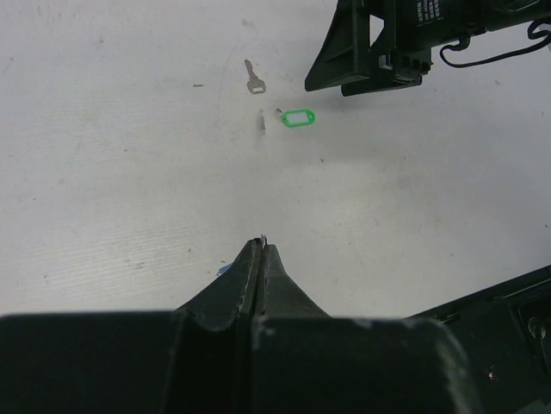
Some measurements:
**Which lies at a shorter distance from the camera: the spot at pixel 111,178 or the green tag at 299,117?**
the spot at pixel 111,178

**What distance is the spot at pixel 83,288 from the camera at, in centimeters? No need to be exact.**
33 cm

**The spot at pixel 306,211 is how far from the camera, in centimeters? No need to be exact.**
42 cm

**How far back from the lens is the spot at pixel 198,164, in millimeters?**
398 mm

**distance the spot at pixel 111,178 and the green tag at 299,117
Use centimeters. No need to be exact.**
24 cm

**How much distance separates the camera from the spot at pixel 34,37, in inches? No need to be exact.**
15 in

